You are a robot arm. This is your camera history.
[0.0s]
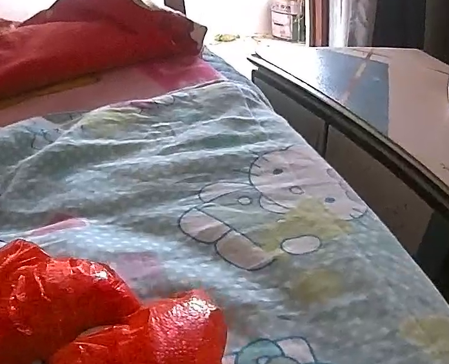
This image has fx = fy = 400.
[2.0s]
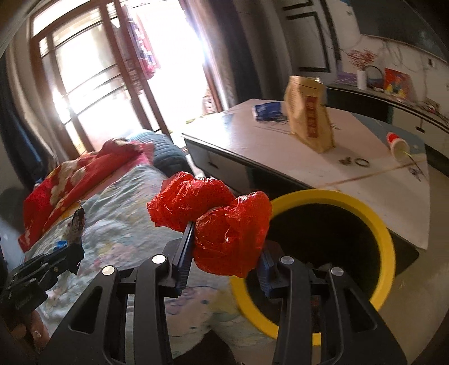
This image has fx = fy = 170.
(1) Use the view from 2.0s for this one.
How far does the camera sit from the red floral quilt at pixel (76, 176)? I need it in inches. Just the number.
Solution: 21.2
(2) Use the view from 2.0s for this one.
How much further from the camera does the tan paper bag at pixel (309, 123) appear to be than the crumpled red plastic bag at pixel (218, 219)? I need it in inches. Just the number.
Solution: 15.0
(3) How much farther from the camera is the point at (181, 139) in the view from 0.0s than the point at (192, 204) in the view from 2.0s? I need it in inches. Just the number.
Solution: 5.8
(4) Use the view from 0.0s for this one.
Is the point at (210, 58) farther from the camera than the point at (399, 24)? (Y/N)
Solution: N
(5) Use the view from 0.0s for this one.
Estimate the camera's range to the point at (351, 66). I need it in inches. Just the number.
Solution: 37.2
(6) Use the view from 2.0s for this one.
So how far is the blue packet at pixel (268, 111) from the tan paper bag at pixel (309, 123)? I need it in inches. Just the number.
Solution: 15.8
